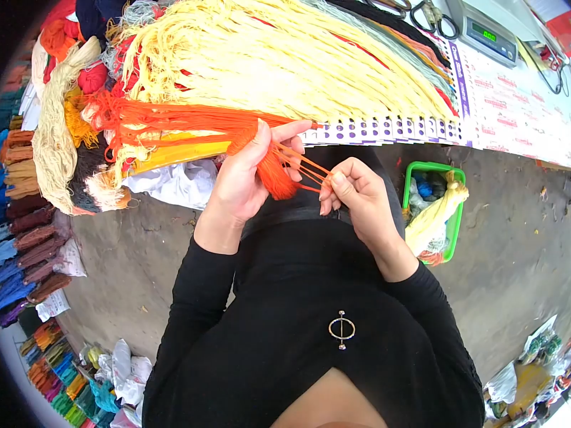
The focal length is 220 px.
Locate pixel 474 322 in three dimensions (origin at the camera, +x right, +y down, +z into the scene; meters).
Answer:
(1.452, 0.850, 1.070)

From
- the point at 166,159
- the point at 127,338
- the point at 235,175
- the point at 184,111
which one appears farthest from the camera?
the point at 127,338

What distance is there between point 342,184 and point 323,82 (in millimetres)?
168

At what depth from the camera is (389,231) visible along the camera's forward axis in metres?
0.24

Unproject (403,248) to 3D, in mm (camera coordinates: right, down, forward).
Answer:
(155, 45, 255)

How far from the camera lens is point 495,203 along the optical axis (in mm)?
861

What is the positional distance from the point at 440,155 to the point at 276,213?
3.029 feet

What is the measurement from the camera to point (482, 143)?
0.28 metres

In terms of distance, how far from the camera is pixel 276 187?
0.26m

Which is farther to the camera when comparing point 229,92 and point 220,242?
point 229,92

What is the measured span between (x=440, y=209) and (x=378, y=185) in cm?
72.7

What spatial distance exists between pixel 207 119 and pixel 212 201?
7.80 inches

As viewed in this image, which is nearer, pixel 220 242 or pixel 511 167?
pixel 220 242

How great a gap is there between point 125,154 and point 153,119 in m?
0.12

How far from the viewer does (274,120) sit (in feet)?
1.05

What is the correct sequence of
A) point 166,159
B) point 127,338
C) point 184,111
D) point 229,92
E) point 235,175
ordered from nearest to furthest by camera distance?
point 235,175, point 229,92, point 184,111, point 166,159, point 127,338

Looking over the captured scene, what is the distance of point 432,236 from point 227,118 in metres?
0.91

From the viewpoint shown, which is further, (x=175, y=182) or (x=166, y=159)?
(x=175, y=182)

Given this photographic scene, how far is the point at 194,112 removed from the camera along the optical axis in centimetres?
34.2

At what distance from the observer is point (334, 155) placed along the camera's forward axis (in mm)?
563

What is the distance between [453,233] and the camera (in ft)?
2.67

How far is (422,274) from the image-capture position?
0.28 metres

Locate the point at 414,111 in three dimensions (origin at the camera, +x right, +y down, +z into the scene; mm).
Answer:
(208, -175, 288)
